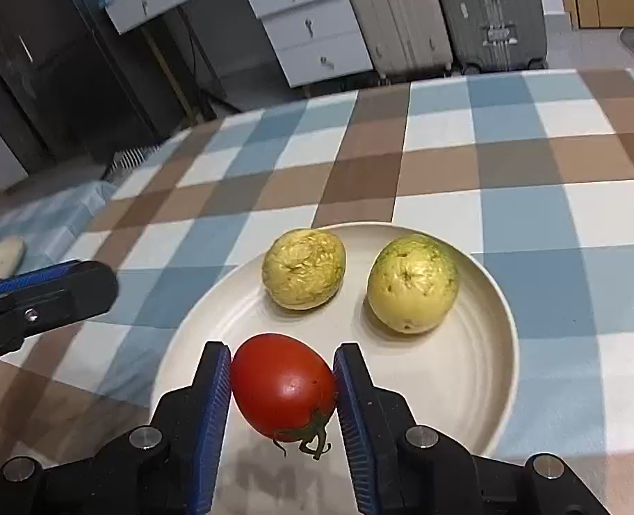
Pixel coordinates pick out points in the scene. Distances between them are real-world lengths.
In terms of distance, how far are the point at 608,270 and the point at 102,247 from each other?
462 mm

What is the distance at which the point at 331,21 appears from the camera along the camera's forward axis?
4.442ft

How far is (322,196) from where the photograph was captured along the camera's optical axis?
357mm

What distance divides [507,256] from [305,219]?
6.32 inches

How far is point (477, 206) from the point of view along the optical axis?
289 mm

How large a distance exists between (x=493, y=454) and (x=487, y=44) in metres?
1.457

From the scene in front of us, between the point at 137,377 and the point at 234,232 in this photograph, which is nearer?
the point at 137,377

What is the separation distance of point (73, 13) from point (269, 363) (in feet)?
6.560

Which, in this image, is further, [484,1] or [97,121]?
[97,121]

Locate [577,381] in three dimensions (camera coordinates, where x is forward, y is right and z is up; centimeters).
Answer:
(18.0, 13.2, -6.2)

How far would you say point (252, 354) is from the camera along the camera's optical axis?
0.121 metres

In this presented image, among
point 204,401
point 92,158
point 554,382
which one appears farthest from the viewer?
point 92,158

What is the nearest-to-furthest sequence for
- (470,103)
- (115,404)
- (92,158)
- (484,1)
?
1. (115,404)
2. (470,103)
3. (484,1)
4. (92,158)

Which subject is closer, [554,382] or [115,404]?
[554,382]

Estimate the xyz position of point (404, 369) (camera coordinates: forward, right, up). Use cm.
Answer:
(21.6, 4.7, -5.8)

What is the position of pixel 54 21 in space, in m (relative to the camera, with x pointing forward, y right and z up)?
(1.467, -1.184, 1.096)

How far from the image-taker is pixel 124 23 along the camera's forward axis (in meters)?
1.439

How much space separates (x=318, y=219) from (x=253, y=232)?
0.186ft

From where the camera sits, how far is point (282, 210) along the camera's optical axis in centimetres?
36.1

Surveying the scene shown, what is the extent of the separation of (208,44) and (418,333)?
211.3 cm

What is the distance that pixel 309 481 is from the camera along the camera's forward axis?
0.188 metres

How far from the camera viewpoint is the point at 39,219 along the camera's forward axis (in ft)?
2.711

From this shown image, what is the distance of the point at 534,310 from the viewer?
0.217m
